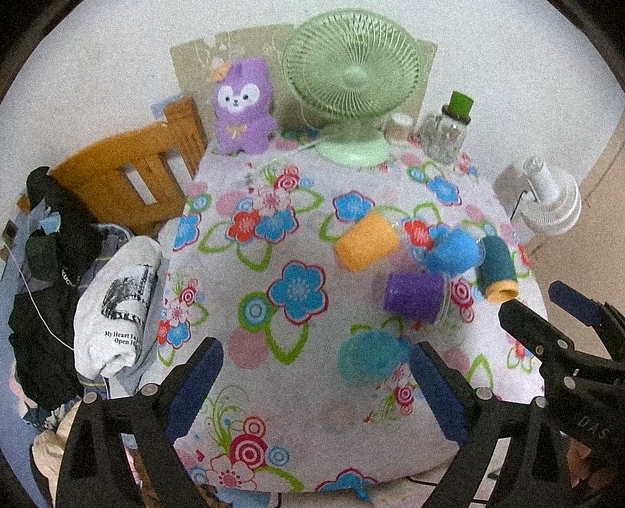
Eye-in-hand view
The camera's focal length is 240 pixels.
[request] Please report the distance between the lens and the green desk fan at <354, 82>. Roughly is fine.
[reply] Approximately 27 cm.
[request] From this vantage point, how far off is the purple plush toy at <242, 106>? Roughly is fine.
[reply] Approximately 39 cm.
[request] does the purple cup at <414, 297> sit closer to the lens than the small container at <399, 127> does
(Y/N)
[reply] Y.
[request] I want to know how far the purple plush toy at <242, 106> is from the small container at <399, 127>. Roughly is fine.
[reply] Approximately 36 cm.
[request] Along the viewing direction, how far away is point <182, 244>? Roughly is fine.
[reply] Approximately 38 cm.
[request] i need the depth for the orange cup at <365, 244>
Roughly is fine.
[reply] Approximately 32 cm.
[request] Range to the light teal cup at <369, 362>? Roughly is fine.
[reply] Approximately 22 cm.
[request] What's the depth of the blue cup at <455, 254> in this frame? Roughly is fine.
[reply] Approximately 31 cm.
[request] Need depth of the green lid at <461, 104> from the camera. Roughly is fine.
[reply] Approximately 35 cm.
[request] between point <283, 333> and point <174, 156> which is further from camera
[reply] Point <174, 156>.
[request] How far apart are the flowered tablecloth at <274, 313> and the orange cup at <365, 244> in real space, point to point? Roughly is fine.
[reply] Approximately 16 cm.
